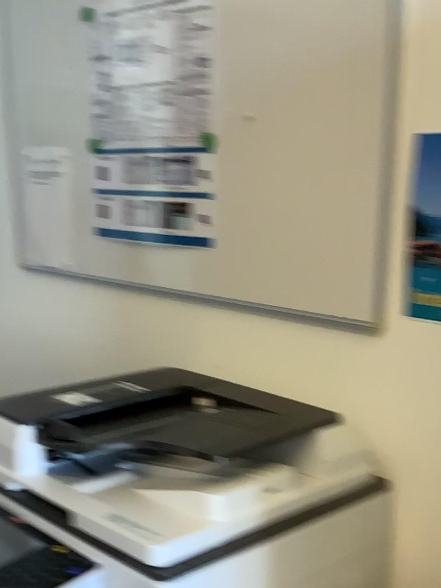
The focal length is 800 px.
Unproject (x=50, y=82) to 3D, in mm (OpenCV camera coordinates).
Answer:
(-423, -523, 2042)

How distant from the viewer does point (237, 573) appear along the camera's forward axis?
3.85 ft

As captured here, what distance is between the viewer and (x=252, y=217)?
1569 mm

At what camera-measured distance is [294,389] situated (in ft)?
5.07

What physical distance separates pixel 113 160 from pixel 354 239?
659mm

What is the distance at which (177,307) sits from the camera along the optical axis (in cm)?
178

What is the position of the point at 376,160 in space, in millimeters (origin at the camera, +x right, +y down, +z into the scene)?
(254, -215, 1325)

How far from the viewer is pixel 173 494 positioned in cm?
119

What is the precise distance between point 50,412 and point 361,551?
59cm

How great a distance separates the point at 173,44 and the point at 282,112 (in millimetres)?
289

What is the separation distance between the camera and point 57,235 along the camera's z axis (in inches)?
81.6

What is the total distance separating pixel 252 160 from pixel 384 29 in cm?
35

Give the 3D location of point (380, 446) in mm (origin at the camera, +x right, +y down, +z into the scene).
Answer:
(277, 264, 1378)

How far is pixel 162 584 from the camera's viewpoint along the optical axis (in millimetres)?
1085

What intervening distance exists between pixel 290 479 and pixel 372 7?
78cm

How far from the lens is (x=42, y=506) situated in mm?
1152

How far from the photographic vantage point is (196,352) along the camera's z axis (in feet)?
5.79
